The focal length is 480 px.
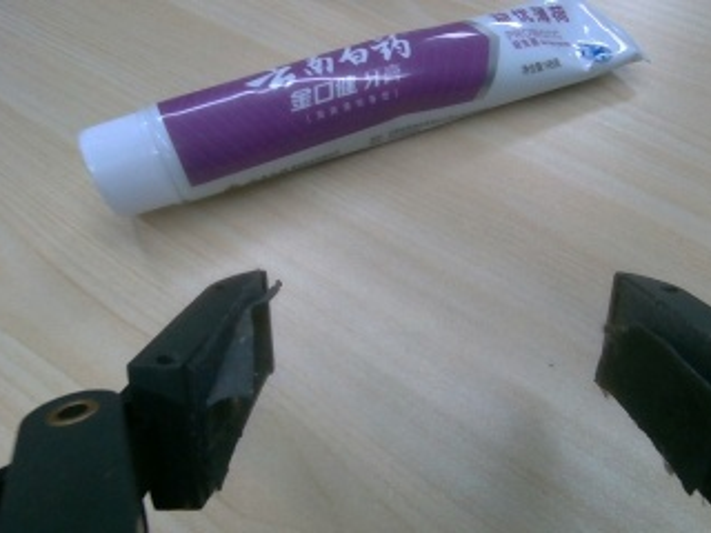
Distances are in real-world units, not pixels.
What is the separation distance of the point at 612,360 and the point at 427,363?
55 mm

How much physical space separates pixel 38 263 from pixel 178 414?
0.121 metres

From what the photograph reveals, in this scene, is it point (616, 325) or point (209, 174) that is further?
point (209, 174)

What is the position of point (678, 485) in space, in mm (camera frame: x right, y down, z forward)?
(82, 56, 116)

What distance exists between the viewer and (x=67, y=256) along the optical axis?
6.27 inches

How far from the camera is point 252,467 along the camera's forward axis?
125mm

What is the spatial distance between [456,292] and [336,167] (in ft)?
0.204

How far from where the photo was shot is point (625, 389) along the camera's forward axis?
86mm

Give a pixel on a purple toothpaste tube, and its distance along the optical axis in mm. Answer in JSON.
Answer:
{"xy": [356, 94], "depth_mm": 150}

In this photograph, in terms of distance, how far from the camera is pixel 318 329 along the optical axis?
0.467 ft

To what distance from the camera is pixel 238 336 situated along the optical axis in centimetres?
8.3

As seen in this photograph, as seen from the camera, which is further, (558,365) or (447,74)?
(447,74)

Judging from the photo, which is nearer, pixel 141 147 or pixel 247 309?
pixel 247 309

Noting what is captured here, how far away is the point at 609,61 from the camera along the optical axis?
0.173m

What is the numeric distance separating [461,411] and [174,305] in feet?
0.293

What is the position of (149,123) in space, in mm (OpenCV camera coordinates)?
(-58, -41, 141)

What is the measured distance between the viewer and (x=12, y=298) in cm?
15.3

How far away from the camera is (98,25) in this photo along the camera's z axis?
218 mm
